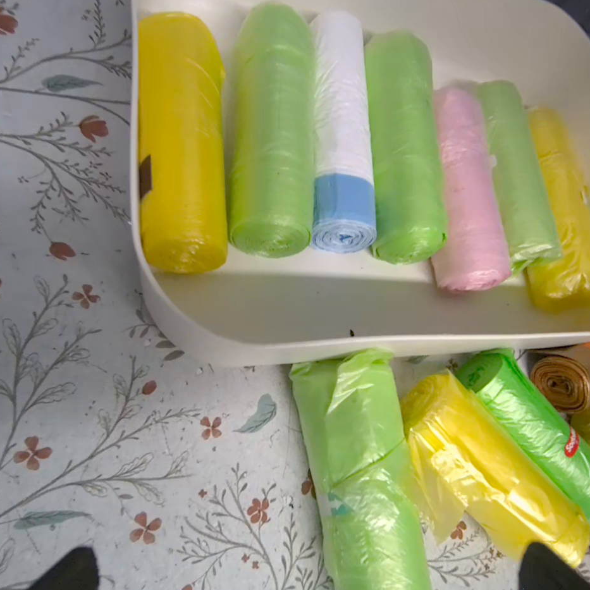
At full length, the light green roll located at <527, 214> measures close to 14.1 cm.
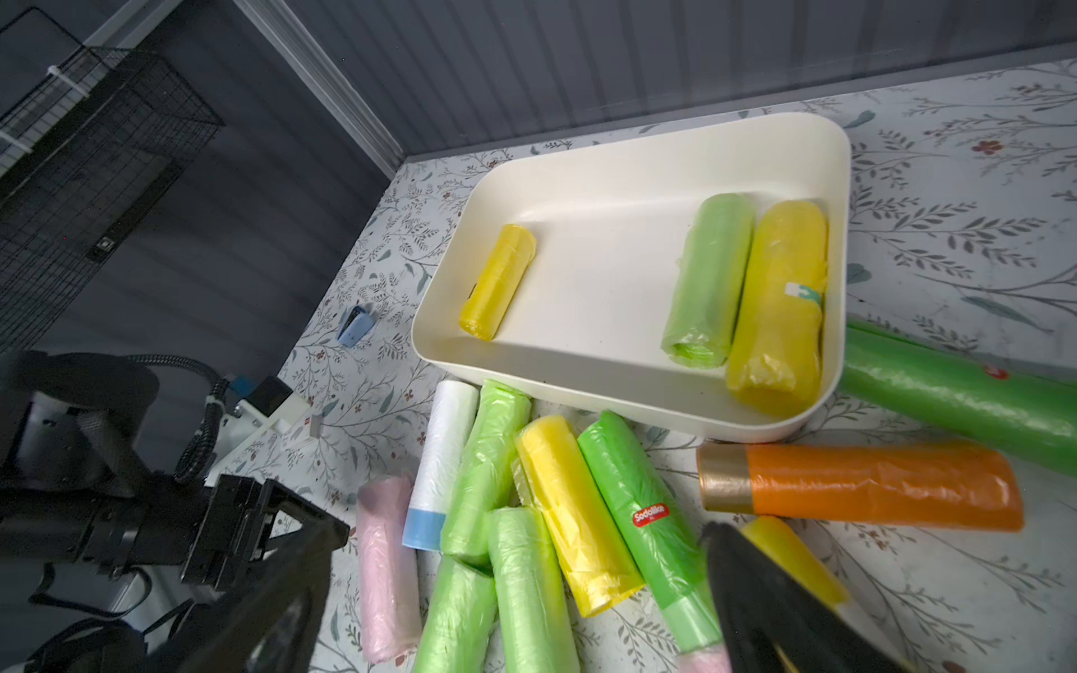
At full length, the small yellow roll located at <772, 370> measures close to 16.2 cm.
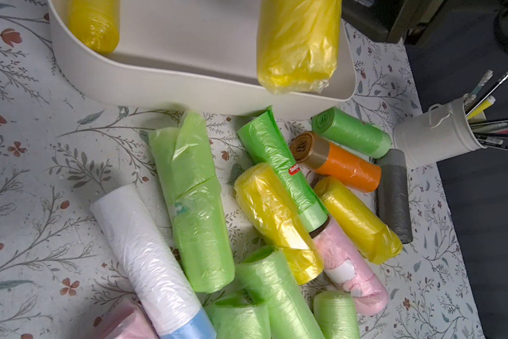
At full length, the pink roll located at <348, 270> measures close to 12.6 cm.
